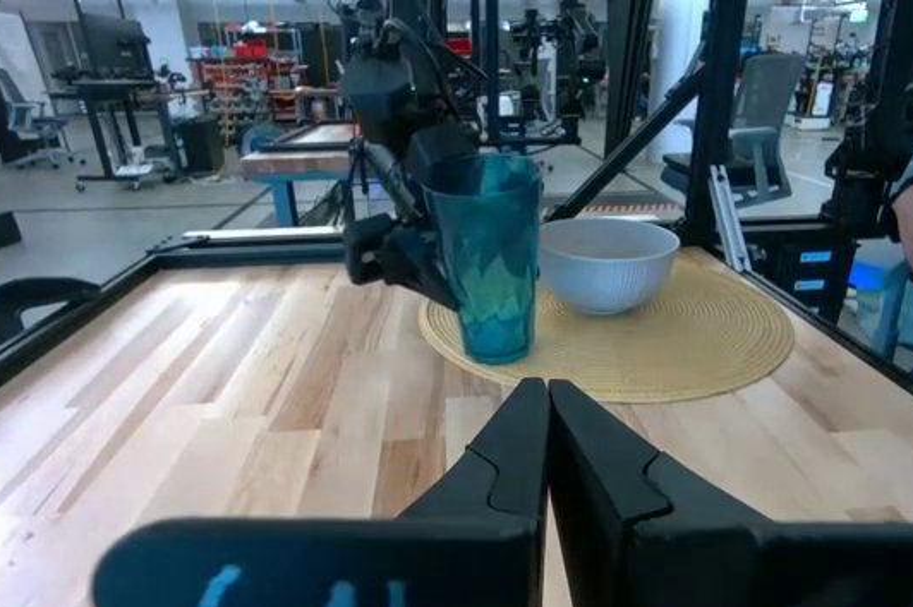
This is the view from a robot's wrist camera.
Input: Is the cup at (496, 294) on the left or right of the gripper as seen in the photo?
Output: left
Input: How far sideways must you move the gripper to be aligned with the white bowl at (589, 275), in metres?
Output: right 0.070
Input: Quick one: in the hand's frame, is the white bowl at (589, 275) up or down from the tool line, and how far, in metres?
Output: down 0.091
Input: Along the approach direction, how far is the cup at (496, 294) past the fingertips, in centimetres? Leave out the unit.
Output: 31.4
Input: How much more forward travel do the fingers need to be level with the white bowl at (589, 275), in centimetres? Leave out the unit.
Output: 41.4
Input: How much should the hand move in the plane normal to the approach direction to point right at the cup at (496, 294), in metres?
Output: left 0.017, down 0.078
